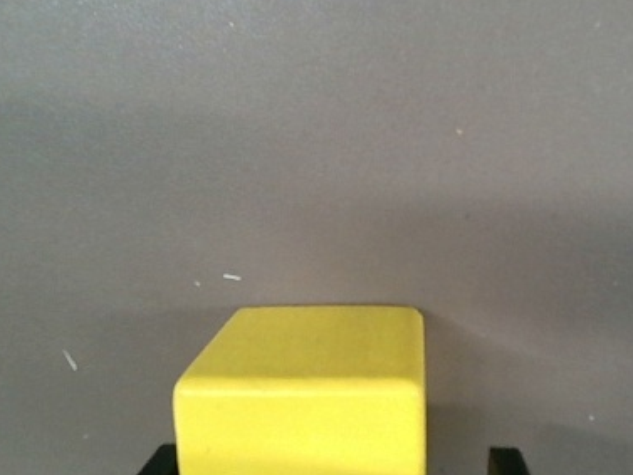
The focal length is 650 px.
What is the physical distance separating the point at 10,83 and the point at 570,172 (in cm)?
14.3

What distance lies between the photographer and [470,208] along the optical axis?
0.526 feet

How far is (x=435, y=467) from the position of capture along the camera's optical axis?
0.177m

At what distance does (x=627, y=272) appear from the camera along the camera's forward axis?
15.7cm

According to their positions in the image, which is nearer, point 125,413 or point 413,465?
point 413,465

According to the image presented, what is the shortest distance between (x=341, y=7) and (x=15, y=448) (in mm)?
156

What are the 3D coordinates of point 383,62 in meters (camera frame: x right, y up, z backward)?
(0.016, 0.042, -0.157)

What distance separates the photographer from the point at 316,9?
0.157 m

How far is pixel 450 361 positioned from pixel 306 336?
43 millimetres

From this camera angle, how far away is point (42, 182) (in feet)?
0.588

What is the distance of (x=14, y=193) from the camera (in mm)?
181

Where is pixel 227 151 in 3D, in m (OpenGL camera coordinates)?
(-0.022, 0.022, -0.168)

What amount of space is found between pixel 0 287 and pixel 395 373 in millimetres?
119

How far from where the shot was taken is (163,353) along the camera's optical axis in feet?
0.604

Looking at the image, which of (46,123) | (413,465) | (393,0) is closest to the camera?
(413,465)

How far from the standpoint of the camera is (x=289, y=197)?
16.8 cm

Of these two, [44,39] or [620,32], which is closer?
[620,32]

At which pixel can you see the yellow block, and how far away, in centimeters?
[303, 413], 12.7 centimeters
